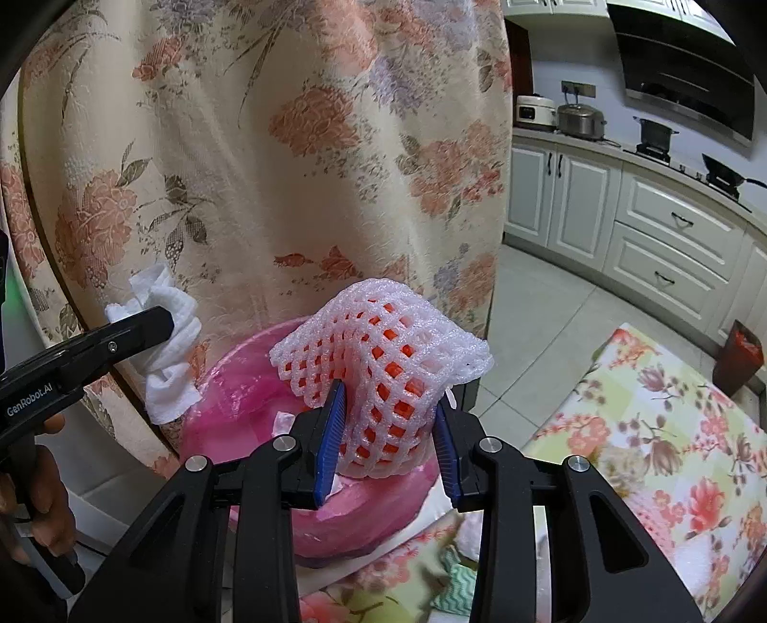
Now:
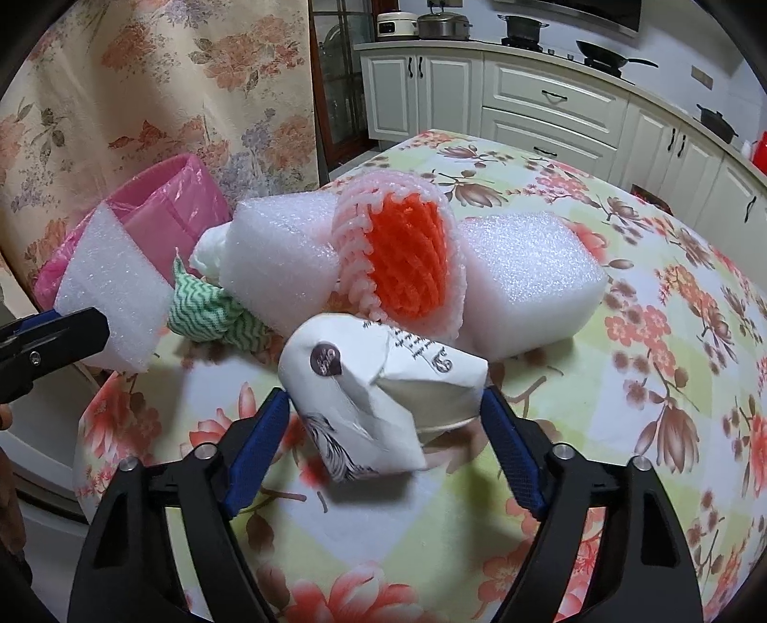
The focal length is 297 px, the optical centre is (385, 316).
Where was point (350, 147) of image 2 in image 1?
hidden
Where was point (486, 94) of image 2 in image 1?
[620, 208]
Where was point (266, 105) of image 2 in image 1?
[462, 239]
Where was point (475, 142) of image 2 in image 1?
[661, 356]
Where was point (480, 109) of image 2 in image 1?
[612, 222]
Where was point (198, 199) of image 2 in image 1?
hidden
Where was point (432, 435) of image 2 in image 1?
out of view
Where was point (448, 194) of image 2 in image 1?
[648, 459]
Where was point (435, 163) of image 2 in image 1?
[638, 402]
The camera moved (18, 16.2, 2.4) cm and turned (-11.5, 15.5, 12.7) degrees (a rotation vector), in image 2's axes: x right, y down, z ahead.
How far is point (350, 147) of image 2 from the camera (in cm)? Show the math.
In image 1: hidden, so can't triangulate
Estimated depth ≈ 178.3 cm
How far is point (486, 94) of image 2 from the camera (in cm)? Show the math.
In image 1: (620, 208)
Lens distortion: too large to triangulate
Estimated depth ≈ 113.3 cm
